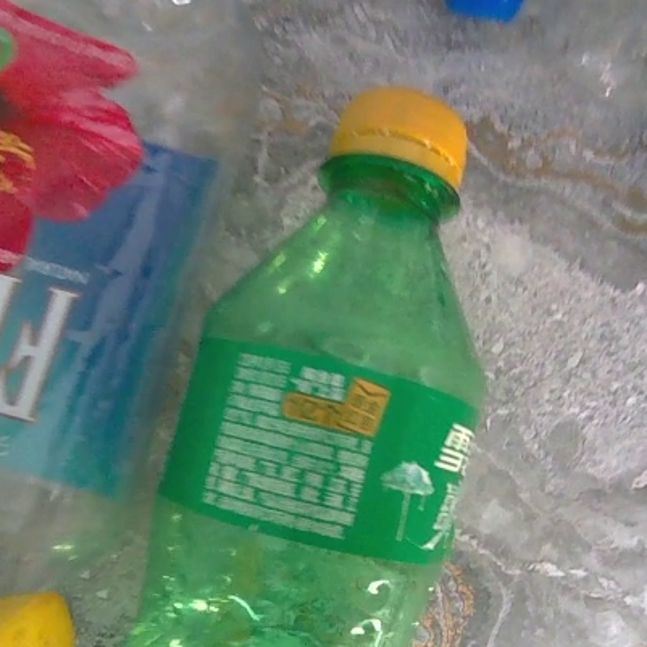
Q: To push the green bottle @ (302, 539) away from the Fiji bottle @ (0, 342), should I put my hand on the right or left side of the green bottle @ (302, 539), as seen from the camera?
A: left
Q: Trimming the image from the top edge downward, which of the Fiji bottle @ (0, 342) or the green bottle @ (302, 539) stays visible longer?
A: the green bottle
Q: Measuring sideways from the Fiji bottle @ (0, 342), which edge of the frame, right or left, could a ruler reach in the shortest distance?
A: left
